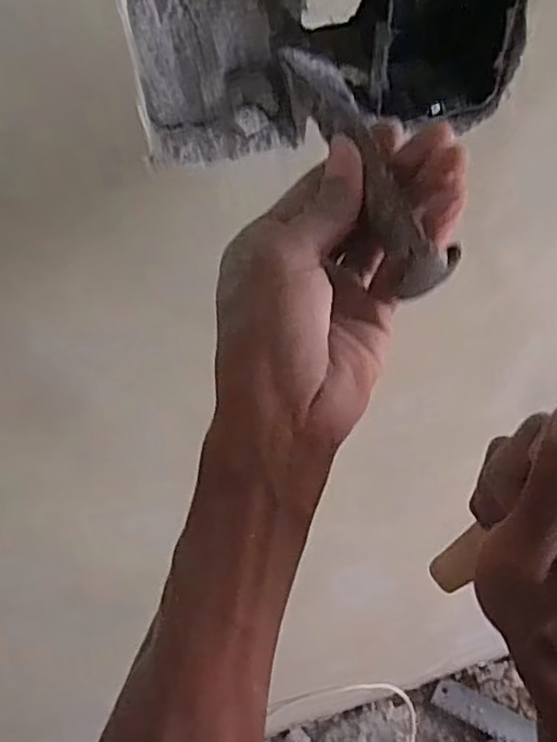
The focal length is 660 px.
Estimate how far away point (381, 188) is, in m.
0.261
